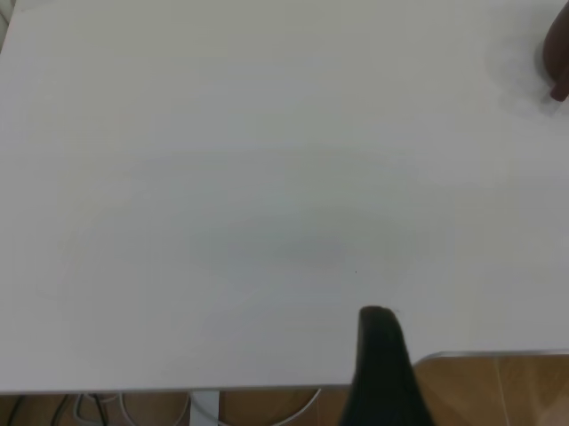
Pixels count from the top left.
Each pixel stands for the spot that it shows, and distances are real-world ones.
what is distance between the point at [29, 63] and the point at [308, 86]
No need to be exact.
30 cm.

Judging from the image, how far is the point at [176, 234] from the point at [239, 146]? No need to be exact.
11 cm.

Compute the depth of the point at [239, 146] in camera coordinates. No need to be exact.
54 cm.

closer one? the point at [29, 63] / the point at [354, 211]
The point at [354, 211].

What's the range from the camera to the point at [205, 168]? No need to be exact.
53 cm.

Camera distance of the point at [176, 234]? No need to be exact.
50 cm.

